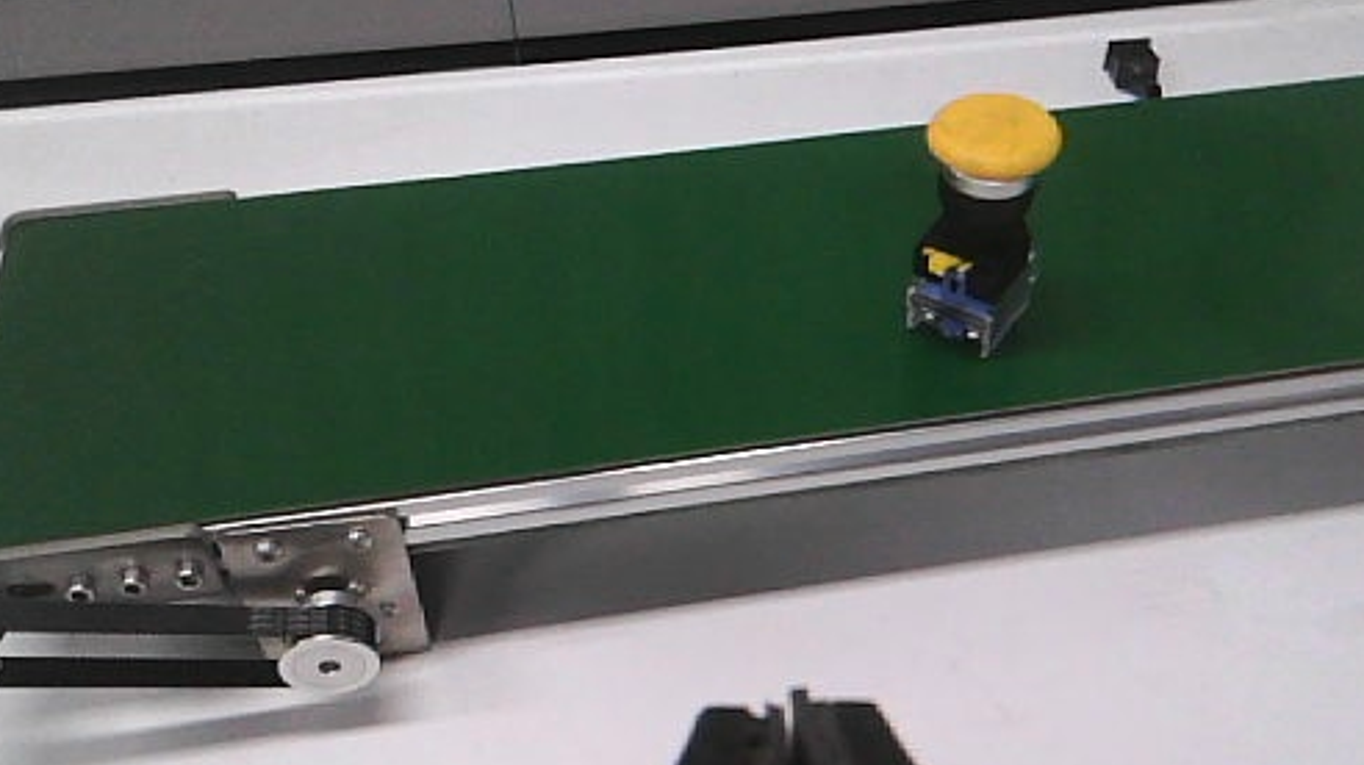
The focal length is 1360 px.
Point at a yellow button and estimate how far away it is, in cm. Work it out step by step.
Pixel: (1004, 139)
Endpoints: (927, 137), (1060, 137)
Apparent size = 1060 - 927 = 133 px
Physical size ≈ 3.7 cm
Depth = focal length × physical size / apparent size = 1360 × 3.7 / 133 = 37.8 cm
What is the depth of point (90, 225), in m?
0.466
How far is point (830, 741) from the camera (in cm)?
11.0
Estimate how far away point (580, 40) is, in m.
0.664
